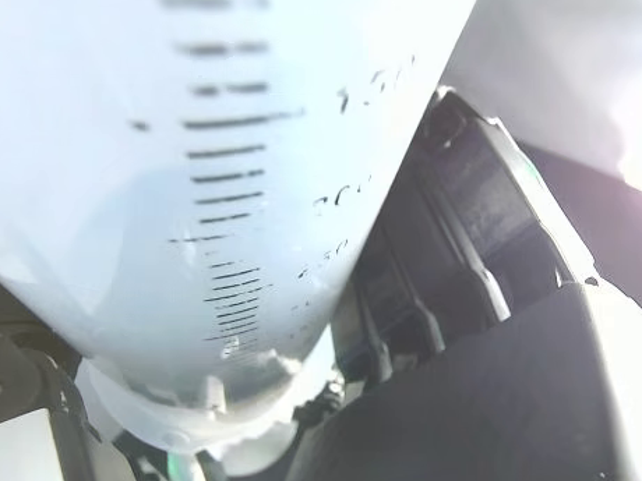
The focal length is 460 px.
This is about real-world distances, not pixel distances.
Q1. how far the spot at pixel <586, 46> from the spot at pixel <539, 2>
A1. about 5.5 cm

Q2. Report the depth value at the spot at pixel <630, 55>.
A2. about 35.7 cm

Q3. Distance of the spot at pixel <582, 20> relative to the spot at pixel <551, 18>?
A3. about 2.5 cm

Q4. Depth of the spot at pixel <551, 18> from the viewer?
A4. about 37.7 cm

